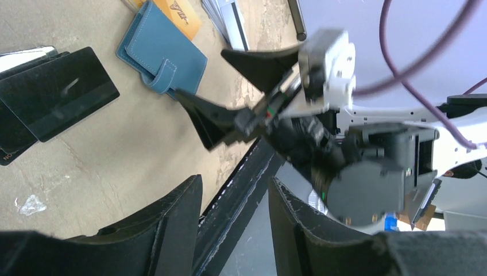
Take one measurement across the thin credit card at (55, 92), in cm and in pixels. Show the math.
True size ≈ 8.3 cm
Opposite edges: (16, 116), (101, 64)
Size in pixels = √((101 − 16)² + (116 − 64)²) = 100 px
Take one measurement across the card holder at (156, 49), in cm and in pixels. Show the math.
True size ≈ 11.1 cm
Opposite edges: (131, 24), (196, 91)
Size in pixels = √((196 − 131)² + (91 − 24)²) = 93 px
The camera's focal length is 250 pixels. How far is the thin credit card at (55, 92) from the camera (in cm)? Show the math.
Depth = focal length × true size ÷ size in pixels = 250 × 8.3 ÷ 100 = 20.8 cm
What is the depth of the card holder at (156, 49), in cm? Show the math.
Depth = focal length × true size ÷ size in pixels = 250 × 11.1 ÷ 93 = 29.8 cm
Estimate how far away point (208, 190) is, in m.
0.41
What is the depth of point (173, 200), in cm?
9.9
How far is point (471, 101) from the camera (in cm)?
35.5
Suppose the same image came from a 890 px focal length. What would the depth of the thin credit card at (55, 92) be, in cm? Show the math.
Depth = focal length × true size ÷ size in pixels = 890 × 8.3 ÷ 100 = 73.9 cm
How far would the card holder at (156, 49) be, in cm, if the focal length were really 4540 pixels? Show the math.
Depth = focal length × true size ÷ size in pixels = 4540 × 11.1 ÷ 93 = 541.9 cm
